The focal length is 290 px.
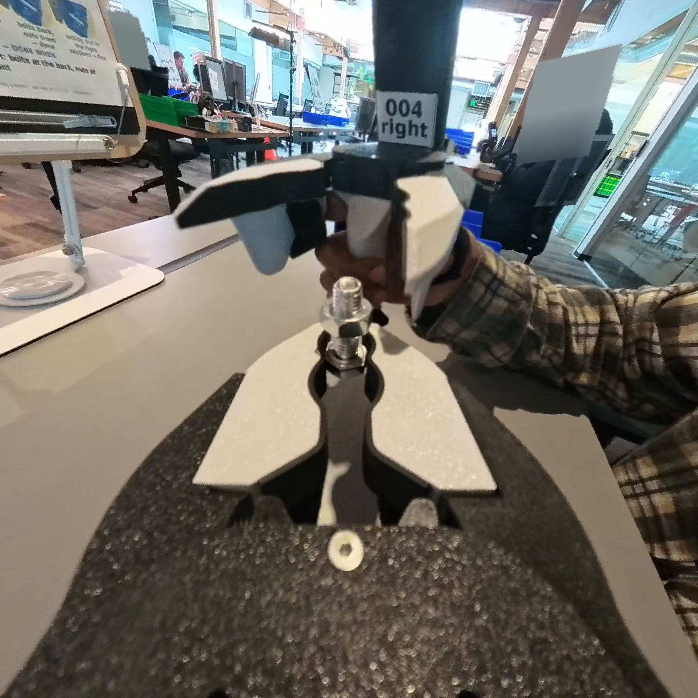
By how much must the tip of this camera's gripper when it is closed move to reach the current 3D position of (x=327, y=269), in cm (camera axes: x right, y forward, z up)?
(-1.5, 6.7, 4.8)

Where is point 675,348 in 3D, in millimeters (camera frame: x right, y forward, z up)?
(296, 266, 0)

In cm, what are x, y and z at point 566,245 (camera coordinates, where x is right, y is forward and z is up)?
(290.5, 390.4, 137.4)

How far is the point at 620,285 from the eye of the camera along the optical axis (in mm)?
2836

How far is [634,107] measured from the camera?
135.16 inches

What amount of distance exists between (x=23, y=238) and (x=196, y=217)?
9.083 ft

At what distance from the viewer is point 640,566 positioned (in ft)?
0.709

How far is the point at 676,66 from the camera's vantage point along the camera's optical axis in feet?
10.278

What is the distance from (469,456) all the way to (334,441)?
7.83 inches

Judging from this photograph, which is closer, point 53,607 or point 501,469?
point 501,469

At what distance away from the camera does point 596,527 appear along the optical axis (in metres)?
0.234

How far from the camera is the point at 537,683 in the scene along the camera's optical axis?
0.038 meters

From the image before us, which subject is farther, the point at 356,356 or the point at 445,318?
the point at 445,318

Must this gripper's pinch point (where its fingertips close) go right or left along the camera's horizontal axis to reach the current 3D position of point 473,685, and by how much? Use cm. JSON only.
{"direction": "right", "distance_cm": 1.7}

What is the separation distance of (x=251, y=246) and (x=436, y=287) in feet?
0.460

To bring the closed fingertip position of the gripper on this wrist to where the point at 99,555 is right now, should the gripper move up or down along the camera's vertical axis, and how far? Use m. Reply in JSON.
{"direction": "down", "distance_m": 0.046}

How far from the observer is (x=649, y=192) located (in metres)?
2.867

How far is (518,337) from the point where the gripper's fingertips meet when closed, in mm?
217

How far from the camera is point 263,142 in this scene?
255.5cm

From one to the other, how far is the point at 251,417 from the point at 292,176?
0.134 meters

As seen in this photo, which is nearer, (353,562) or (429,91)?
(353,562)

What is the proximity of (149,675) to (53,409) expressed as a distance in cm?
29.5

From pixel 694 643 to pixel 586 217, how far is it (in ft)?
17.673

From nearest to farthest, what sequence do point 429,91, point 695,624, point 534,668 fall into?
point 534,668
point 429,91
point 695,624

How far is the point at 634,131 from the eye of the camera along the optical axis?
3552mm

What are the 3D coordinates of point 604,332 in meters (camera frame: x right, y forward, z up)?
(0.262, 0.301, 0.017)

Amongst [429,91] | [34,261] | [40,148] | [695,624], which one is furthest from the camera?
[34,261]
